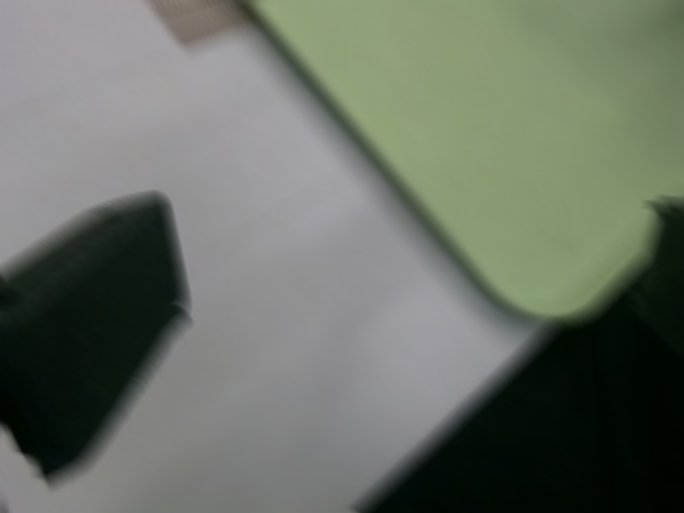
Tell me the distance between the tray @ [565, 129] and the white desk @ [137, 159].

0.202 m

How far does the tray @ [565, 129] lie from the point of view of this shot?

0.231 m

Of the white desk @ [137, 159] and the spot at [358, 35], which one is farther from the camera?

The spot at [358, 35]

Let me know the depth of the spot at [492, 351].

0.184 m

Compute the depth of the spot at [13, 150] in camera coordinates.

0.185 m

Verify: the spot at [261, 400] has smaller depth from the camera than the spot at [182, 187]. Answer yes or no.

Yes

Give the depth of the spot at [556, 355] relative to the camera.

0.189 m

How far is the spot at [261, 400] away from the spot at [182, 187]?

0.090 m

